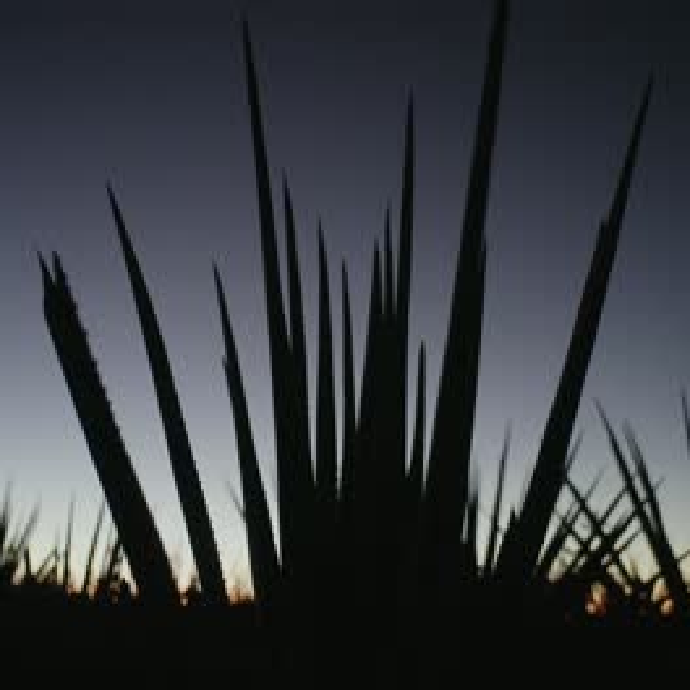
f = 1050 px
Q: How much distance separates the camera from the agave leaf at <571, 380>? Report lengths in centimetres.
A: 167.9 cm
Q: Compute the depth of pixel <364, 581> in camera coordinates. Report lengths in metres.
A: 1.881 m
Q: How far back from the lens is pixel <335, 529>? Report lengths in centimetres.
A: 194.7 cm
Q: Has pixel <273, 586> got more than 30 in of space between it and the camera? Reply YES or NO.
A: YES
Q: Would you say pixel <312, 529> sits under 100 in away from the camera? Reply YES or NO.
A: YES
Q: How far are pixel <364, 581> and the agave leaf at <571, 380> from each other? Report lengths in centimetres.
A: 52.8 cm
